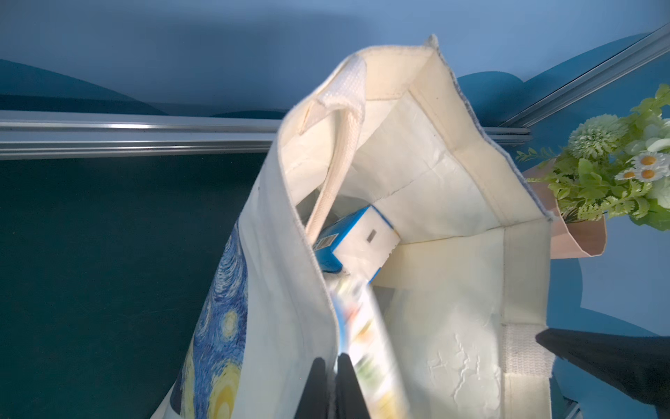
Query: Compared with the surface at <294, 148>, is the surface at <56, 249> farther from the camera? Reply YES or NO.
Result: YES
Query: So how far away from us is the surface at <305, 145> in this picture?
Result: 13.9 cm
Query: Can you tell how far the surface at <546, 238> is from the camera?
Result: 18.4 cm
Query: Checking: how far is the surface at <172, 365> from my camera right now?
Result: 28.2 cm
